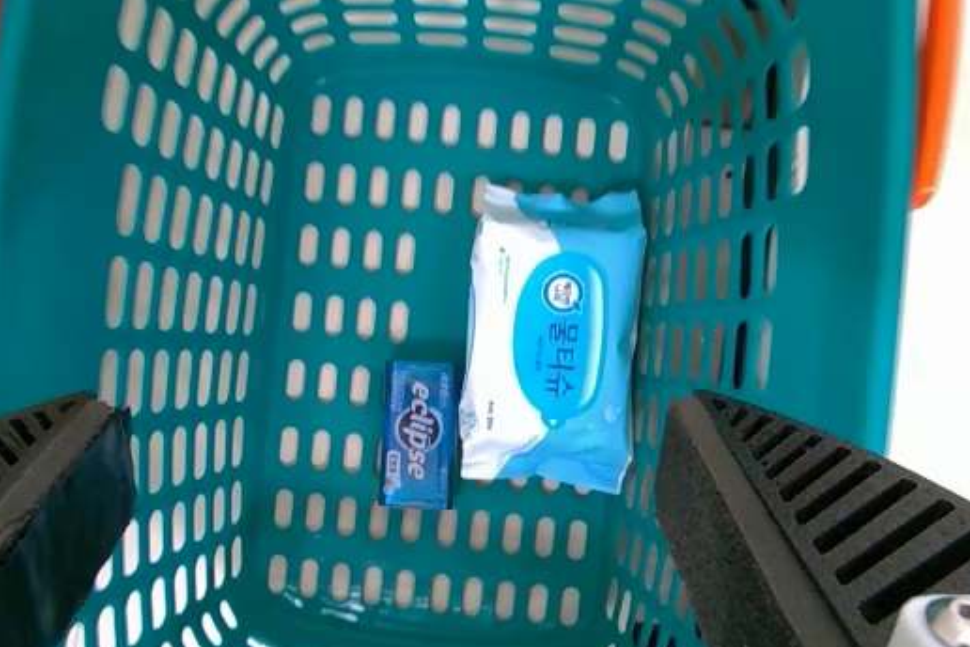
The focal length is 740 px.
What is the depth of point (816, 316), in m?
0.221
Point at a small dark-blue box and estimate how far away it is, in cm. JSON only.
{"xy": [418, 444], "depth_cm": 38.1}
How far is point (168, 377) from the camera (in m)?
0.307
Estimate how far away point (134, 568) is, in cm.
29.6
